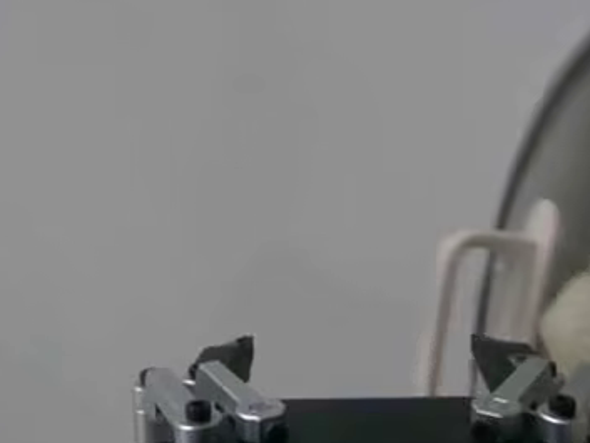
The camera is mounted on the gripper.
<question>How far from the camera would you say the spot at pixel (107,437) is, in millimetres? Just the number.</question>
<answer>585</answer>
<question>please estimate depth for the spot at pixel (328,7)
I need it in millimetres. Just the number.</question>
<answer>559</answer>
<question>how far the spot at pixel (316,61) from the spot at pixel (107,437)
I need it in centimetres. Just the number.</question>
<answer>44.5</answer>
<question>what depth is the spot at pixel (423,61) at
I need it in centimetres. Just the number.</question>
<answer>56.0</answer>
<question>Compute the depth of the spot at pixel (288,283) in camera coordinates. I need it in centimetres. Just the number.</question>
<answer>57.4</answer>
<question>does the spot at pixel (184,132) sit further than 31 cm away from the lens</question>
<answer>Yes.</answer>
